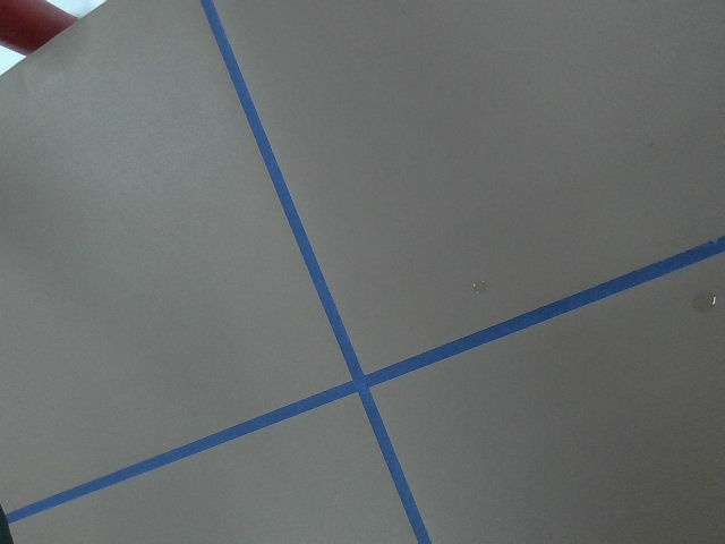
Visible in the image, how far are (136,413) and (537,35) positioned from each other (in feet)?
1.483

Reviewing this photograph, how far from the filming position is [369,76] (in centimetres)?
40.8

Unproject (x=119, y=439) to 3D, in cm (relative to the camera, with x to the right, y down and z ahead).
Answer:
(-22.2, 14.9, 47.9)

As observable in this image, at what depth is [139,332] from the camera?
0.470 metres

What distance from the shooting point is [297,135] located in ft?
1.397

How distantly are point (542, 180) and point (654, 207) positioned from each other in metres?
0.076

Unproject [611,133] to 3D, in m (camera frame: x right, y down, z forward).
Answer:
(0.172, -0.098, 0.364)

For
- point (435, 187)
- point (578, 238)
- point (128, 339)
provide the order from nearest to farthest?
point (578, 238) → point (435, 187) → point (128, 339)

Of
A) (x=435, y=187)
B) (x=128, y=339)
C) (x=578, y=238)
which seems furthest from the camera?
(x=128, y=339)

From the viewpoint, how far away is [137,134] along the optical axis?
1.528 feet

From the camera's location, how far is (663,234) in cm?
35.7

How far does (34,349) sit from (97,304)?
0.087 m

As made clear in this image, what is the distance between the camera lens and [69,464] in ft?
1.624

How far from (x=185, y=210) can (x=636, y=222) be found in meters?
0.354

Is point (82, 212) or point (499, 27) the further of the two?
point (82, 212)

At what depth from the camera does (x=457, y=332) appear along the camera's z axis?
396 millimetres

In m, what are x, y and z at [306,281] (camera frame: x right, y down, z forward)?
(-0.046, 0.005, 0.427)

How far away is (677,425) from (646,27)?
0.272 m

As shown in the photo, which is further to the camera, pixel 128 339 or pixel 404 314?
pixel 128 339

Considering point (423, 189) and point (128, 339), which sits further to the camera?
point (128, 339)

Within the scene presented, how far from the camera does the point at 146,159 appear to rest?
1.522 ft

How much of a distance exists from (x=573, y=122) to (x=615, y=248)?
93 mm

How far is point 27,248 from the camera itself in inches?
19.72
